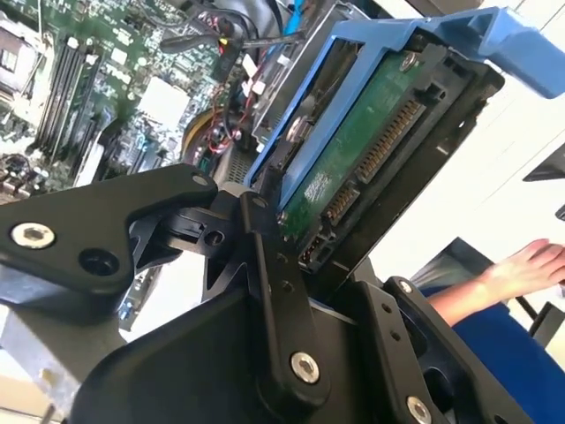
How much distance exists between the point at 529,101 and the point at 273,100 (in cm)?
34.5

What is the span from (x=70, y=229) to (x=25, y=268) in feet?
0.041

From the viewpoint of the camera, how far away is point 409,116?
94 millimetres

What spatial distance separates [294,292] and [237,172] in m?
0.294

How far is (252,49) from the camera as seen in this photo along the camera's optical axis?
1.096 ft

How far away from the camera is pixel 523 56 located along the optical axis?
7.5 centimetres

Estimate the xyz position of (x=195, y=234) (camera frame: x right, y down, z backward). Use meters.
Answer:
(-0.027, 0.008, -0.109)

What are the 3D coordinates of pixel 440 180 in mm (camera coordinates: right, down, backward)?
(223, -41, -488)

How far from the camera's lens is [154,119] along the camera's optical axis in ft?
1.346

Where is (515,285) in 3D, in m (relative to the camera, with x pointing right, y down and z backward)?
(0.509, 0.164, -0.752)

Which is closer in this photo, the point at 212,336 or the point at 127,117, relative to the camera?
the point at 212,336

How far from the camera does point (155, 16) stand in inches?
13.98

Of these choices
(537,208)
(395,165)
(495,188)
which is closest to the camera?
(395,165)

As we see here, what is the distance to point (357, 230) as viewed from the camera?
10.6 centimetres

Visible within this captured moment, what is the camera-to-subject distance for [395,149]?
9.7 centimetres

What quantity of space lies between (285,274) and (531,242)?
0.781m

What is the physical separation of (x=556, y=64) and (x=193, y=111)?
14.89 inches

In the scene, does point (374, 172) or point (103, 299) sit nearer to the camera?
point (103, 299)

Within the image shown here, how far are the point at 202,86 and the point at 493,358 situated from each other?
84.6cm

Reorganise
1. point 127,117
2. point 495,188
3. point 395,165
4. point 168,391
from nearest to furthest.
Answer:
point 168,391 → point 395,165 → point 127,117 → point 495,188

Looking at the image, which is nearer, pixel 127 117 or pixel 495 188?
pixel 127 117

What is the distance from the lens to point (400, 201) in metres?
0.101

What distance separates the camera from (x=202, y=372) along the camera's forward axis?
6.3cm
